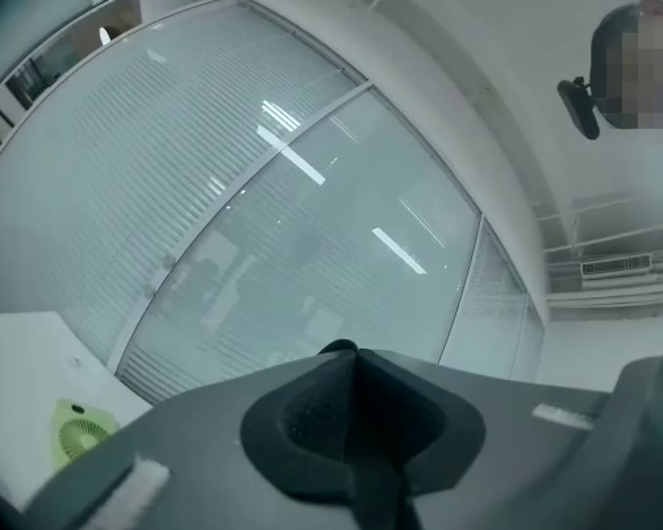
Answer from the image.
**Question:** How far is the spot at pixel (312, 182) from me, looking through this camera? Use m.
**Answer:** 0.633 meters

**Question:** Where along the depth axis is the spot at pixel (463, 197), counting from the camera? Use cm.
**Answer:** 99.0 centimeters

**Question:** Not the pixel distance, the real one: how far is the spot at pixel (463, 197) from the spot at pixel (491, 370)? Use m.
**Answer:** 1.168 meters

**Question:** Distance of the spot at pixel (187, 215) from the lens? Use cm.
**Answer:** 48.8 centimeters

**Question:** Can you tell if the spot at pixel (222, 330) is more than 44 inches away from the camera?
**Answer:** no

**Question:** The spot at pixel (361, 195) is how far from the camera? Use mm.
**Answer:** 701 millimeters

